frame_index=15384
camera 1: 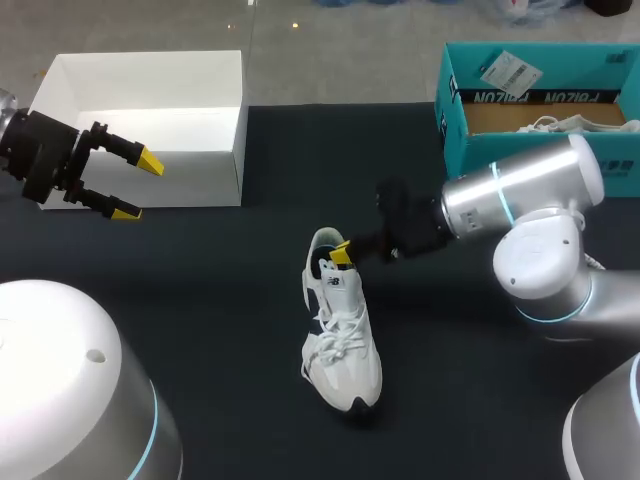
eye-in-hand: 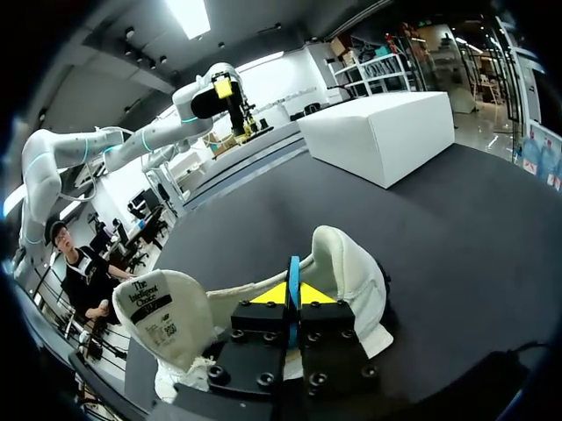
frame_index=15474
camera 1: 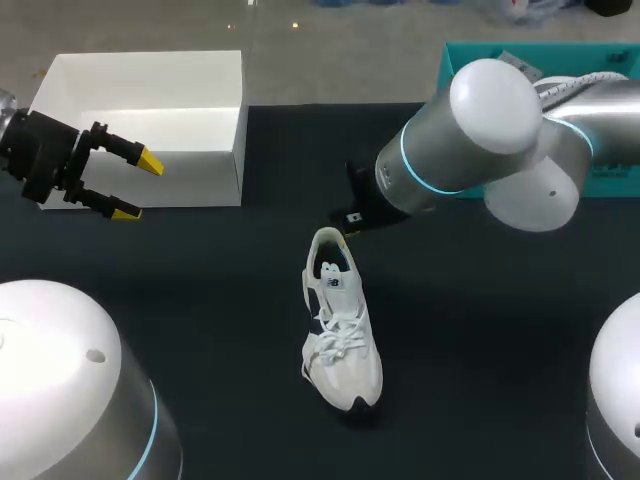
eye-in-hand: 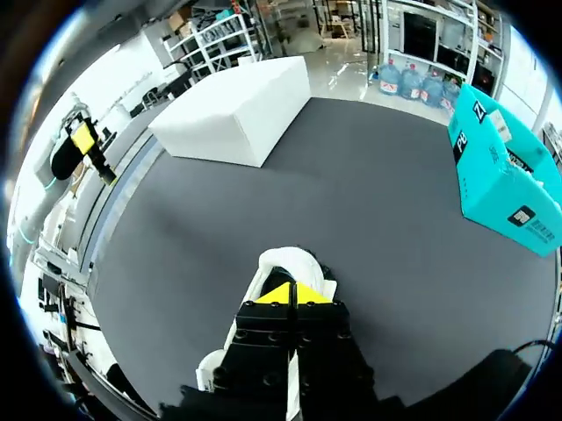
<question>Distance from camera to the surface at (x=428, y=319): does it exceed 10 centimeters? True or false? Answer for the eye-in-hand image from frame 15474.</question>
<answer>true</answer>
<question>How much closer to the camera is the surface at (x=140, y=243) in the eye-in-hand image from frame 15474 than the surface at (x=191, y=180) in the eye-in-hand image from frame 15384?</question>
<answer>344.9 centimeters</answer>
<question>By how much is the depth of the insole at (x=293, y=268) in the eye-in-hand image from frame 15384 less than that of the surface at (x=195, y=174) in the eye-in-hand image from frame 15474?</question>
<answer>28.4 centimeters</answer>
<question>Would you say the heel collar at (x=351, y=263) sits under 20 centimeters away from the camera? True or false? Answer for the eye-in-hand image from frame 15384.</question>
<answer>true</answer>
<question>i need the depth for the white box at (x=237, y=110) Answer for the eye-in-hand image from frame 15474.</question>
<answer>roughly 24.4 centimeters</answer>
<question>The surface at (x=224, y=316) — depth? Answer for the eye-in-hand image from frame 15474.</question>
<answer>roughly 24.2 centimeters</answer>
